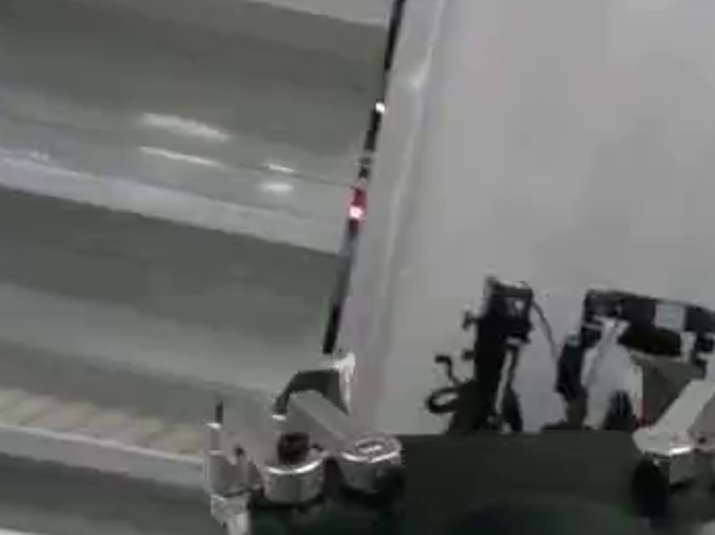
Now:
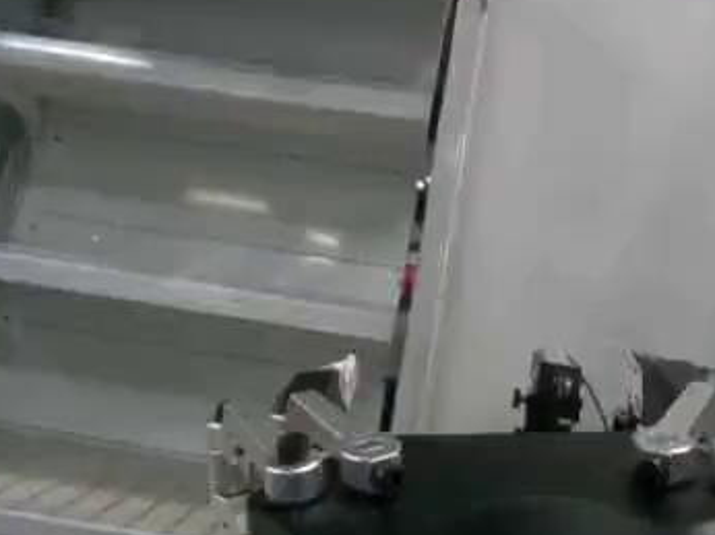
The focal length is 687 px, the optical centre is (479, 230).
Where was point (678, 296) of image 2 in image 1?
[633, 230]
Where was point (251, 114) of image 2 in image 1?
[201, 11]
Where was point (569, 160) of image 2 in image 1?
[533, 86]
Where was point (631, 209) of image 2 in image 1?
[592, 140]
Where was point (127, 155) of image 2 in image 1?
[66, 51]
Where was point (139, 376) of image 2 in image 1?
[77, 284]
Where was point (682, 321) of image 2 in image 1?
[636, 255]
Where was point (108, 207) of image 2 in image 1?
[45, 105]
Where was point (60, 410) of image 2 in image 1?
out of view
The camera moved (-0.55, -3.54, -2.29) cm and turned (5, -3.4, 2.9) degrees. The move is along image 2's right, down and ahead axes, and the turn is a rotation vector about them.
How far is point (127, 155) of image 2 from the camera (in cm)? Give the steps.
Same point in image 1: (66, 51)
Lens distortion: small
With the camera's turn undone = (66, 51) rotated by (-5, 3.4, -2.9) degrees = (119, 137)
Disparity in y = 137 − 155 = -18 px
Pixels from centre = 137 − 230 = -93 px
Depth = (focal length × move down − pixels from centre × move ahead) ÷ disparity = (687 × (-3.54) − (-93) × (-2.29)) ÷ (-18) = (-2431.98 − 212.97) ÷ (-18) = -2644.95 ÷ (-18) = 146.9 cm
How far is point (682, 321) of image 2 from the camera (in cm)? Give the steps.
Same point in image 1: (636, 255)
Lens distortion: small
With the camera's turn undone = (636, 255) rotated by (-5, 3.4, -2.9) degrees = (683, 307)
Disparity in y = 307 − 321 = -14 px
Pixels from centre = 307 − 230 = 77 px
Depth = (focal length × move down − pixels from centre × move ahead) ÷ disparity = (687 × (-3.54) − 77 × (-2.29)) ÷ (-14) = (-2431.98 − (-176.33)) ÷ (-14) = -2255.65 ÷ (-14) = 161.1 cm
